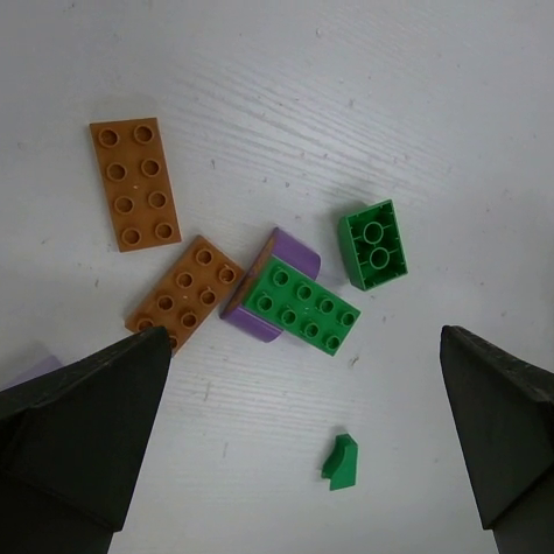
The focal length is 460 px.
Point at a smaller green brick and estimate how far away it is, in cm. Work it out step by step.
Position in the image: (373, 244)
Opposite edges: (362, 210), (381, 285)
Size in pixels = sqrt((381 - 362)^2 + (285 - 210)^2) = 77 px
Actual size ≈ 4.6 cm
Distance = focal length * actual size / size in pixels = 460 * 4.6 / 77 = 27.5 cm
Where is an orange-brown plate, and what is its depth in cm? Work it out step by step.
Position in the image: (186, 295)
Opposite edges: (161, 279), (207, 317)
Size in pixels = sqrt((207 - 161)^2 + (317 - 279)^2) = 60 px
Actual size ≈ 3.2 cm
Distance = focal length * actual size / size in pixels = 460 * 3.2 / 60 = 24.5 cm
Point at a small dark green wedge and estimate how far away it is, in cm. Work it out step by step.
Position in the image: (339, 461)
Opposite edges: (337, 489), (341, 433)
Size in pixels = sqrt((341 - 337)^2 + (489 - 433)^2) = 56 px
Actual size ≈ 3.7 cm
Distance = focal length * actual size / size in pixels = 460 * 3.7 / 56 = 30.4 cm
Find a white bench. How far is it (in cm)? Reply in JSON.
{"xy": [468, 105], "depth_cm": 29.7}
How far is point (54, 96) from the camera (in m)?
0.21
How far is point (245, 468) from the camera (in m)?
0.30
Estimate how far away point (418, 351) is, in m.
0.33
